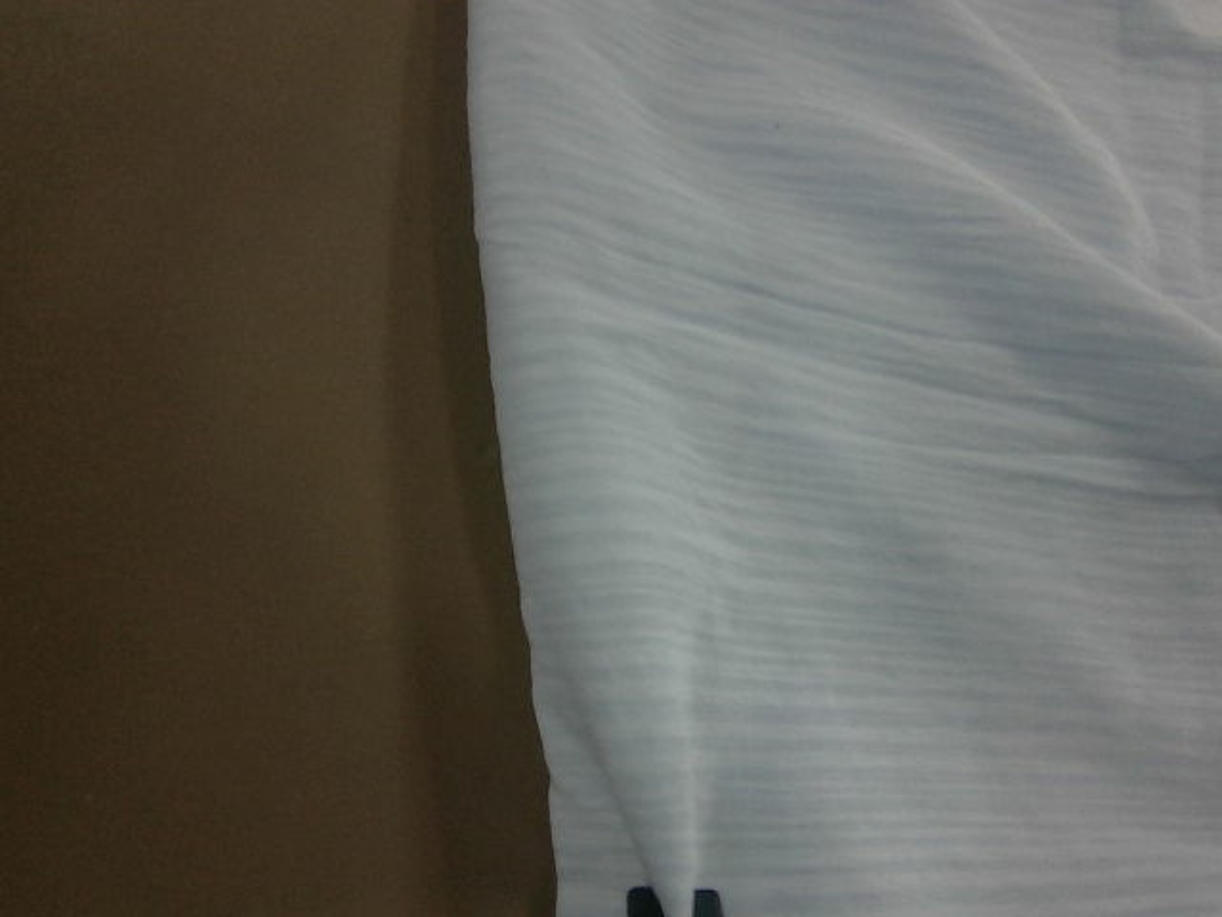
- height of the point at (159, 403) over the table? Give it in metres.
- It's 0.000 metres up.
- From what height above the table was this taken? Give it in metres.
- It's 0.182 metres up.
